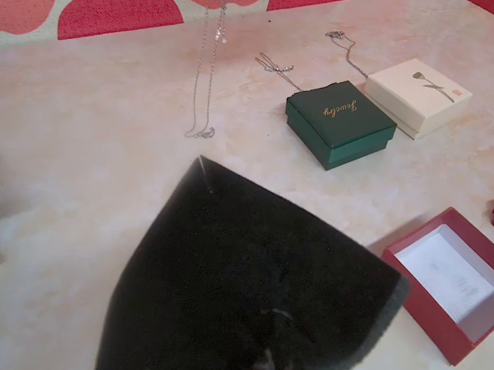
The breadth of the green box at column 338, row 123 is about 86 millimetres.
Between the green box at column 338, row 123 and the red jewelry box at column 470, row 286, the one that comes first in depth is the red jewelry box.
